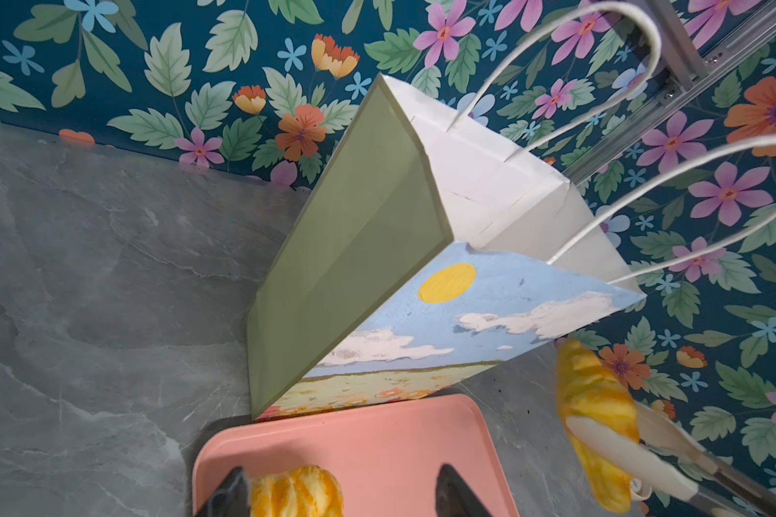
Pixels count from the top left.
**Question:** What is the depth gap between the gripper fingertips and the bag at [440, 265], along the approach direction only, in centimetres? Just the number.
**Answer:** 7.3

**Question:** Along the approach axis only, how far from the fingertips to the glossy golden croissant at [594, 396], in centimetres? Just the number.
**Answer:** 17.1

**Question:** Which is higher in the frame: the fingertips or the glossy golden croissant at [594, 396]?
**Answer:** the glossy golden croissant at [594, 396]

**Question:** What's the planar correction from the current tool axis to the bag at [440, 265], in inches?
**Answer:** 1.7 right / 1.3 up

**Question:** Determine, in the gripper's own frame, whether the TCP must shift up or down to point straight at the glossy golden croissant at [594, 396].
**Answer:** down

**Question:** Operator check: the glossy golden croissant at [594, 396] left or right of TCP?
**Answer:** right

